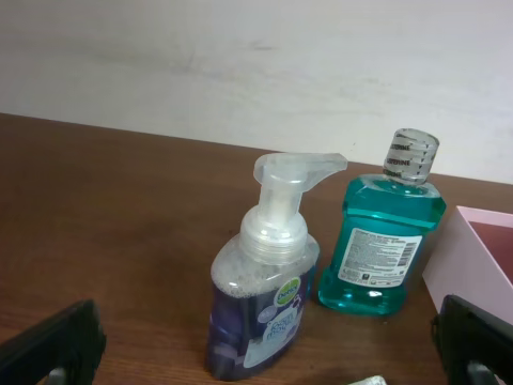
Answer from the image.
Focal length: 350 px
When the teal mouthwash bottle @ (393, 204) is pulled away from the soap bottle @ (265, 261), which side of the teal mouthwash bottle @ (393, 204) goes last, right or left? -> Left
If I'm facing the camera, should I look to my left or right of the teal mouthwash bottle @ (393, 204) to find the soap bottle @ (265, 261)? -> Right
